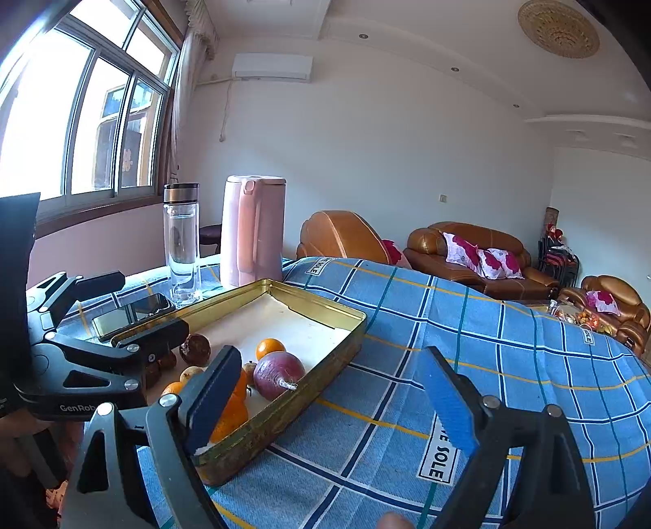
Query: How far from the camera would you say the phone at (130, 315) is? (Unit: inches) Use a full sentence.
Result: Looking through the camera, the phone at (130, 315) is about 12.5 inches away.
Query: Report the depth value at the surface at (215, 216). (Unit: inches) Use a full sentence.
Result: The surface at (215, 216) appears at a camera distance of 91.4 inches.
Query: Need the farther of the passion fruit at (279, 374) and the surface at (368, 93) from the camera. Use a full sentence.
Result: Between the passion fruit at (279, 374) and the surface at (368, 93), the greater distance from the camera belongs to the surface at (368, 93).
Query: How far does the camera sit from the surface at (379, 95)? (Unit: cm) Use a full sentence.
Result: From where the picture was taken, the surface at (379, 95) is about 211.2 centimeters away.
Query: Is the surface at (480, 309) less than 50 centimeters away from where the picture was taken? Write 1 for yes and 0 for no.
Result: 1
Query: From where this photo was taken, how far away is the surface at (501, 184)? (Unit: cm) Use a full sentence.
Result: The range from the camera to the surface at (501, 184) is 266.8 centimeters.
